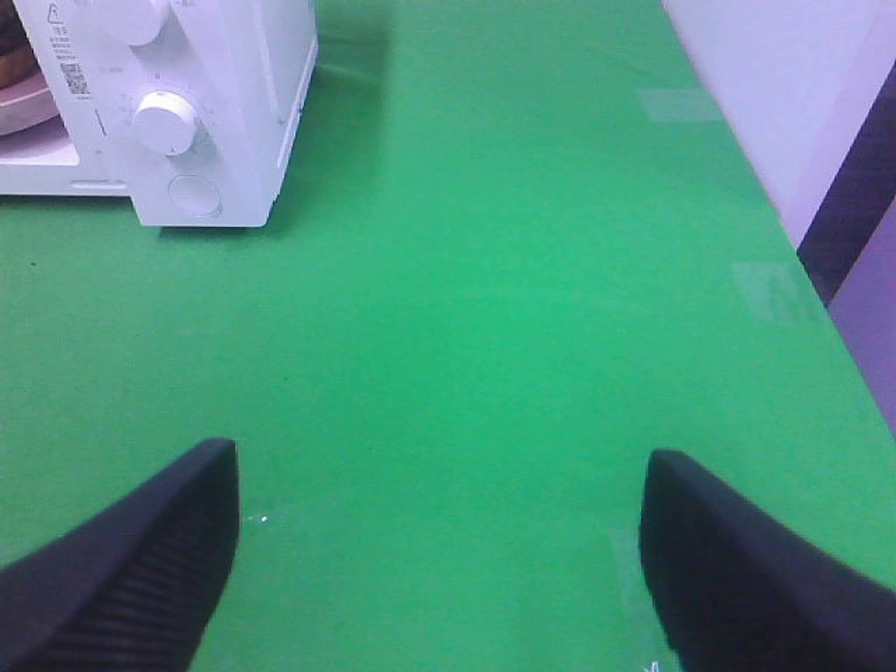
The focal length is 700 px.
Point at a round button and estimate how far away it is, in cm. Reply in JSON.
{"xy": [165, 119], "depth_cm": 43.0}
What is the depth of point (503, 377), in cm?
43.8
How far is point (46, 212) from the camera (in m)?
0.54
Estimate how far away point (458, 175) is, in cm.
57.9
